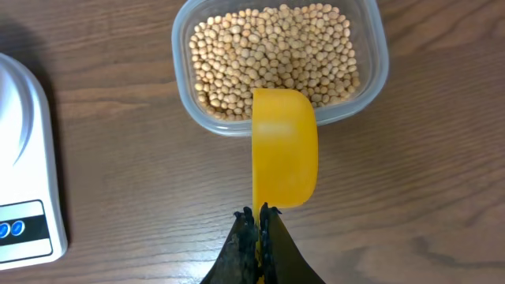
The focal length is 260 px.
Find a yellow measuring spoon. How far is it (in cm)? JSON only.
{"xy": [285, 173], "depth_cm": 11.5}
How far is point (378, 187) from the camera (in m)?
0.254
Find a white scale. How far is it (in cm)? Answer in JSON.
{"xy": [32, 229], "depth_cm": 24.1}
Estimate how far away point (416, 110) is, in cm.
25.9
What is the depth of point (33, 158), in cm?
24.2
